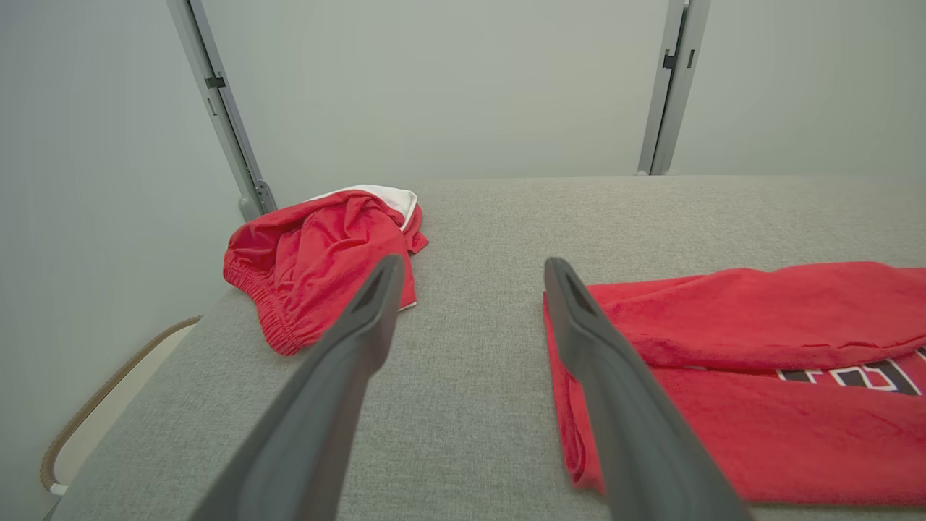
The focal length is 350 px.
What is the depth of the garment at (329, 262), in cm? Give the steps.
Physical size ~ 17.3 cm
Endpoints: (250, 295), (419, 227)
Size in pixels = sqrt((419 - 250)**2 + (295 - 227)**2) = 182 px
Depth = focal length * physical size / size in pixels = 350 * 17.3 / 182 = 33.3 cm
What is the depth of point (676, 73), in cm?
73.2
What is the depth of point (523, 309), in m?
0.278
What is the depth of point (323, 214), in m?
0.339
